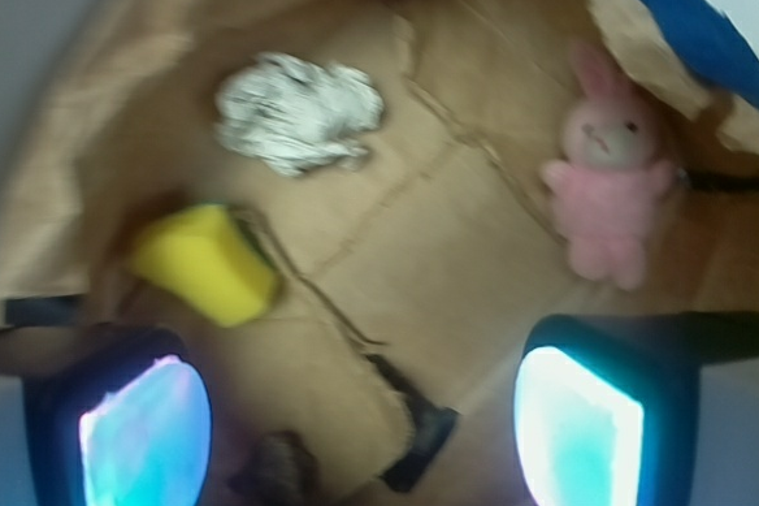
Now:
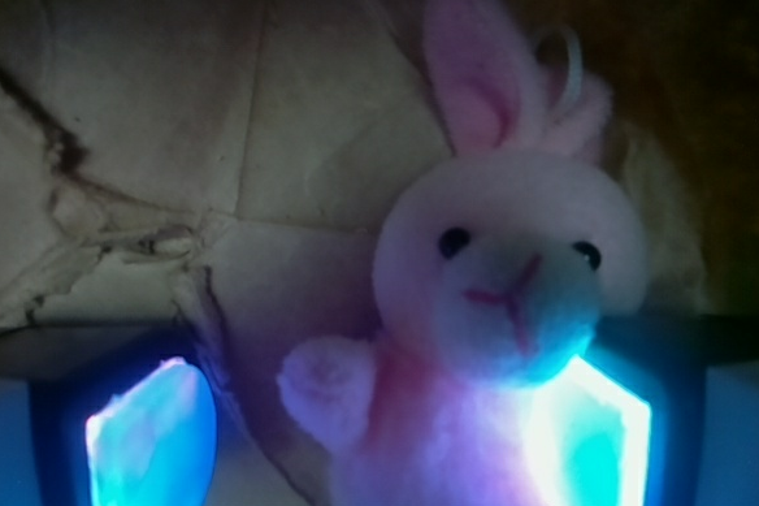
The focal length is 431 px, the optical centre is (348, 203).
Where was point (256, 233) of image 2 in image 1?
[502, 131]
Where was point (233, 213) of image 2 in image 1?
[494, 126]
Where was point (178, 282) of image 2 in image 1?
[480, 149]
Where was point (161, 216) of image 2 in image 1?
[473, 130]
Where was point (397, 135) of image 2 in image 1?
[542, 93]
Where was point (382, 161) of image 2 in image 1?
[539, 103]
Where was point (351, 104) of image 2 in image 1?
[525, 86]
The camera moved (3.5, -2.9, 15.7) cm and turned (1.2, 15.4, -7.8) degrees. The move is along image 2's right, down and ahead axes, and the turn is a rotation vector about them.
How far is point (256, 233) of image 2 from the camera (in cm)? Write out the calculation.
Same point in image 1: (502, 131)
Lens distortion: small
Without the rotation = (502, 131) rotated by (-1.2, -15.4, 7.8) degrees = (387, 157)
Shift in x = 387 − 256 = 131 px
Pixels from centre = 387 − 348 = 39 px
Depth = (focal length × move right − pixels from centre × move ahead) / shift = (431 × 3.5 − 39 × 15.7) / 131 = (1508.5 − 612.3) / 131 = 896.2 / 131 = 6.8 cm
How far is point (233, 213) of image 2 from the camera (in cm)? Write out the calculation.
Same point in image 1: (494, 126)
Lens distortion: small
Without the rotation = (494, 126) rotated by (-1.2, -15.4, 7.8) degrees = (381, 151)
Shift in x = 381 − 233 = 148 px
Pixels from centre = 381 − 348 = 33 px
Depth = (focal length × move right − pixels from centre × move ahead) / shift = (431 × 3.5 − 33 × 15.7) / 148 = (1508.5 − 518.1) / 148 = 990.4 / 148 = 6.7 cm
